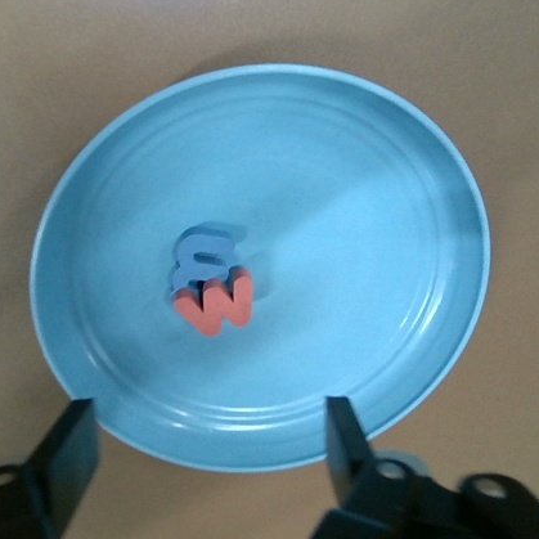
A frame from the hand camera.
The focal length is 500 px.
The breadth of the blue plate is about 192 mm.
The picture puts the blue plate at a depth of 223 mm.
